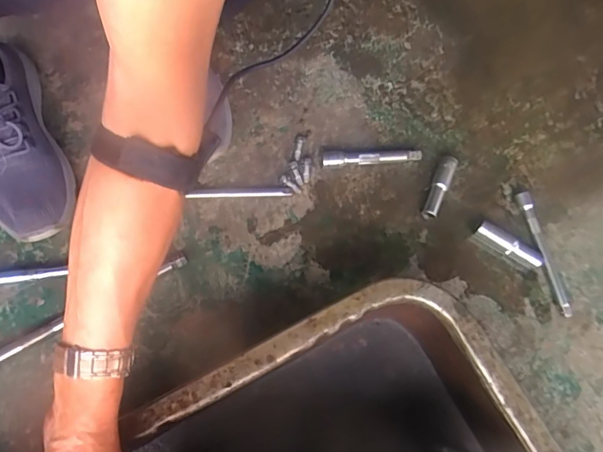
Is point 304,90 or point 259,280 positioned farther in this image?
point 304,90

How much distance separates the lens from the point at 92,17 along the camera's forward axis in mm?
603

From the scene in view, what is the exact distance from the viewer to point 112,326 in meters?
0.297

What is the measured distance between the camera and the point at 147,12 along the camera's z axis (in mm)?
218

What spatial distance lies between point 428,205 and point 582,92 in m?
0.287

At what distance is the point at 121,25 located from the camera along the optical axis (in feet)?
0.740

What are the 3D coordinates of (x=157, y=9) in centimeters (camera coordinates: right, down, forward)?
(-7.1, -10.7, 21.8)

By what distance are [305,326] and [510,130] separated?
1.306 ft

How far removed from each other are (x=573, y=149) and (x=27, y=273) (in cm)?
69.3

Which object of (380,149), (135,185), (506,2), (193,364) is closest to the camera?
(135,185)

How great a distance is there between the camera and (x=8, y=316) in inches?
19.02

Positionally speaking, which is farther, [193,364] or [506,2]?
[506,2]

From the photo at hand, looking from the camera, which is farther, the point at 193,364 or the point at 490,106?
the point at 490,106

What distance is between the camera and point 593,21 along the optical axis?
0.674m

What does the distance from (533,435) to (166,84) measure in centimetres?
40.8

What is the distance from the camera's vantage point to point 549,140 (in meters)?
0.621

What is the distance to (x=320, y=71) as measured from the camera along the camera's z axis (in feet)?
2.019

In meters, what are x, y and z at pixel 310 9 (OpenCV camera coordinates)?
(0.012, -0.305, 0.642)

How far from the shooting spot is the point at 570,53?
2.172 feet

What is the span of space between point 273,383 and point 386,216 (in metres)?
0.239

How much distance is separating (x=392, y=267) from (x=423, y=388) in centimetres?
13.6

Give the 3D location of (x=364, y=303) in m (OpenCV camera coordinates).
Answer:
(0.058, 0.072, 0.426)

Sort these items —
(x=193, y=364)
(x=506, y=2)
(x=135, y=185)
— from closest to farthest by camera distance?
(x=135, y=185) → (x=193, y=364) → (x=506, y=2)
